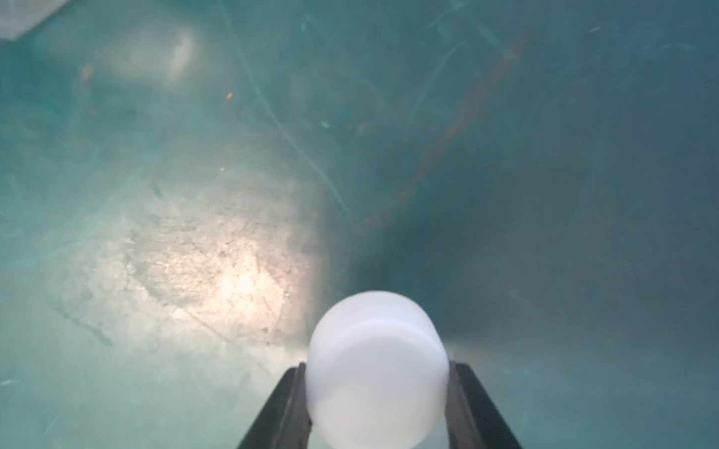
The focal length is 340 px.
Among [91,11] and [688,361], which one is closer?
[91,11]

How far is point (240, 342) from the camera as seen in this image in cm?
13.5

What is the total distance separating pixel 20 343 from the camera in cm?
13.4

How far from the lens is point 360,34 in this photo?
11.5 cm

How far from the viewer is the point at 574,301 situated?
13.6 centimetres

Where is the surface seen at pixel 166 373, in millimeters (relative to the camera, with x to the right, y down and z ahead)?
(-76, 54, 137)

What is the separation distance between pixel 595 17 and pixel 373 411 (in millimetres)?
144

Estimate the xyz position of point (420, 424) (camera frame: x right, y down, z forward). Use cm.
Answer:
(1.6, 4.9, 9.3)

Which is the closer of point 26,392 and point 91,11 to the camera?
point 91,11

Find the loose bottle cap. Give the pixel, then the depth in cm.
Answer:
(375, 383), 9.0 cm

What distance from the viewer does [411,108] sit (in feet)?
0.396

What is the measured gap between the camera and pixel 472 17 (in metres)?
0.115

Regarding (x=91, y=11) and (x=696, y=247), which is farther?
(x=696, y=247)

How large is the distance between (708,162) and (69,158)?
0.790 ft

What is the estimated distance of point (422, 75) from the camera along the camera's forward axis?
0.119 m

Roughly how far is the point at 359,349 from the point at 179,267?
0.081 m

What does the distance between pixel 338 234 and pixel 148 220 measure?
71mm

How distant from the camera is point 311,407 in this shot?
9.2cm
